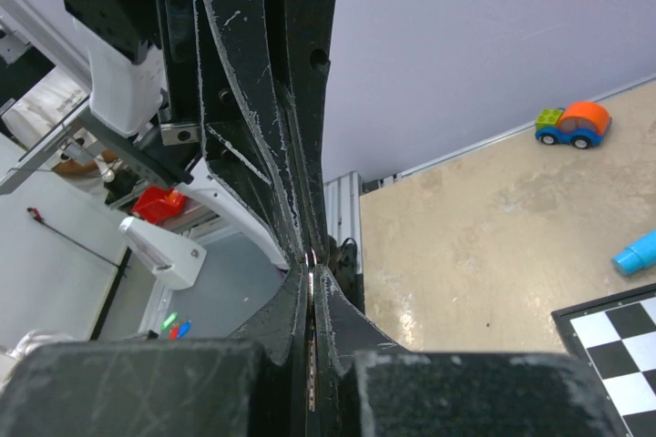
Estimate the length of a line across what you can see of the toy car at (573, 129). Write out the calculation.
Real size ~ 6.3 cm
Endpoints: (573, 104), (573, 145)
Size in the image = 145 - 104 = 41 px
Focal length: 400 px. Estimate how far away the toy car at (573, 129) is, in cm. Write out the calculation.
Depth = focal length * real size / size in the image = 400 * 6.3 / 41 = 61.5 cm
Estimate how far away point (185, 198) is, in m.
1.306
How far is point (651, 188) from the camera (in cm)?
51.8
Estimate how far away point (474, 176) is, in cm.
69.4
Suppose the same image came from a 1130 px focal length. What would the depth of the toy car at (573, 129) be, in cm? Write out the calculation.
Depth = focal length * real size / size in the image = 1130 * 6.3 / 41 = 173.6 cm
